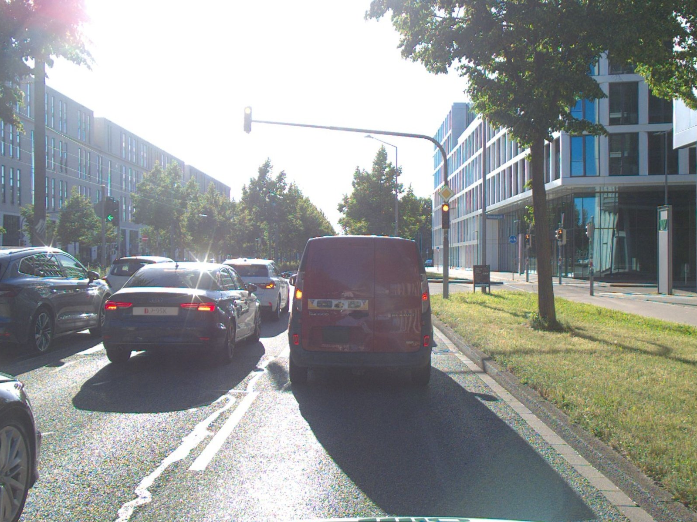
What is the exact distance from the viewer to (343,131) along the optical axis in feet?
79.6

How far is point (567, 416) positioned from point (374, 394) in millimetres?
2308

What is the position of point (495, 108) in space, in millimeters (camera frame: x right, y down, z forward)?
(3330, -3307, 15775)

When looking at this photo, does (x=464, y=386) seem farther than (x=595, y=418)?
Yes

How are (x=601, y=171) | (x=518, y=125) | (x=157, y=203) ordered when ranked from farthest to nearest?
(x=157, y=203) → (x=601, y=171) → (x=518, y=125)

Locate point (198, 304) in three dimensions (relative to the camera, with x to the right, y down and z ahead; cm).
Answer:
(-204, 56, 966)

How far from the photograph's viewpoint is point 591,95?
45.8ft

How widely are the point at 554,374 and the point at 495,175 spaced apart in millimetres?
67319

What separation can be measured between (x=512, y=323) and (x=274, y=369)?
24.2 ft

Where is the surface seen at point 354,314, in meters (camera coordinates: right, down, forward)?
(0.08, 0.60, 8.20)

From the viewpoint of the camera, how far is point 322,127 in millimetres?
24296

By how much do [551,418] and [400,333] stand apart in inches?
81.5

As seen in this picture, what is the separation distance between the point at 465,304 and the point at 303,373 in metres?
12.8

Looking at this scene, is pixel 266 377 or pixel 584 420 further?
pixel 266 377

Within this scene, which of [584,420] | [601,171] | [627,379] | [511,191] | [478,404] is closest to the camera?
[584,420]

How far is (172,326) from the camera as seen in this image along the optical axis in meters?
9.42

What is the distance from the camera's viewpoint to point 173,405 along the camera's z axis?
7.39m

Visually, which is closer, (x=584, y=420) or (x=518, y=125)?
(x=584, y=420)

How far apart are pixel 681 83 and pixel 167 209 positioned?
6100 centimetres

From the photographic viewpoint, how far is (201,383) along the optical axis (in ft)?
28.7

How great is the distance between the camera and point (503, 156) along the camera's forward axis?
70779 mm

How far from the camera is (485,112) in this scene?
628 inches

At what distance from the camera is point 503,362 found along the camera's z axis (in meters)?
9.68
